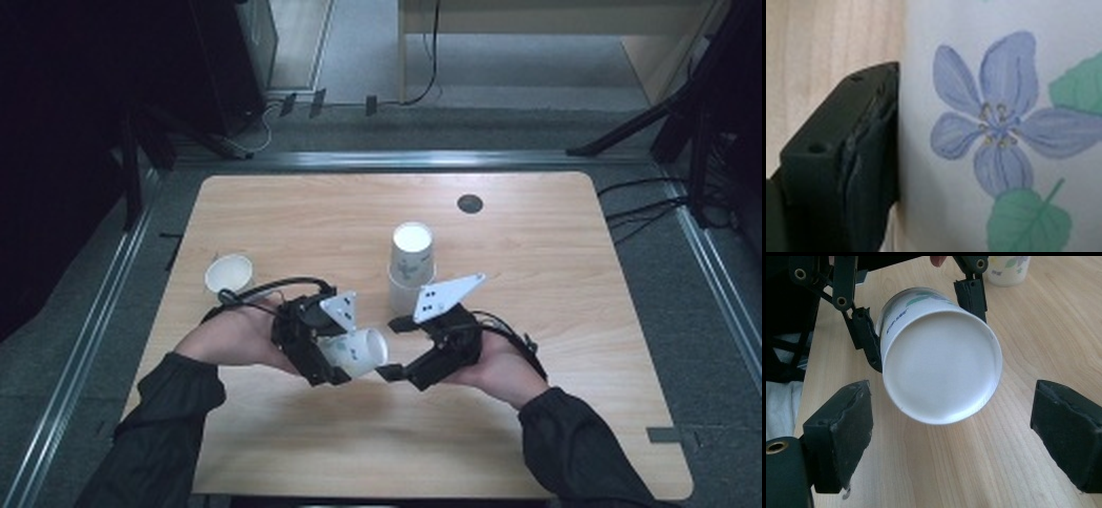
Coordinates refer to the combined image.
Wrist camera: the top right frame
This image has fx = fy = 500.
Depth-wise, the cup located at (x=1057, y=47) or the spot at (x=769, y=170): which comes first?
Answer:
The cup located at (x=1057, y=47)
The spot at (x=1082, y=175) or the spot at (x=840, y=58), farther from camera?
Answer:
The spot at (x=840, y=58)
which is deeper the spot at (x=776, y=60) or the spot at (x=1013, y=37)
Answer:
The spot at (x=776, y=60)
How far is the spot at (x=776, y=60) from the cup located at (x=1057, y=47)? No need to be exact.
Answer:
Around 6 inches
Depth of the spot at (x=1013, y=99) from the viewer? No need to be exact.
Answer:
Around 2 inches
